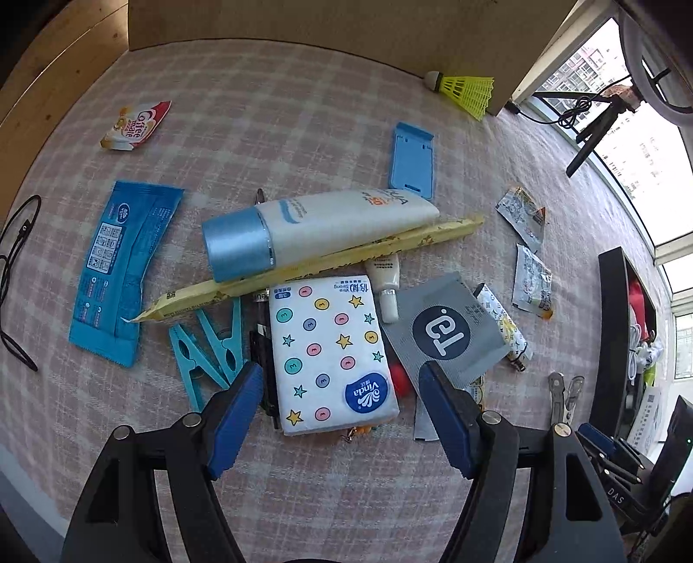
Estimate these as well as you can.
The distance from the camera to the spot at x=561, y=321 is 20.5 centimetres.
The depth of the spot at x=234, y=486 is 12.3 centimetres.
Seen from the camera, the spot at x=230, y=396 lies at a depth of 8.1 centimetres.
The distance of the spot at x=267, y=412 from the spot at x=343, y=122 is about 21.9 centimetres.
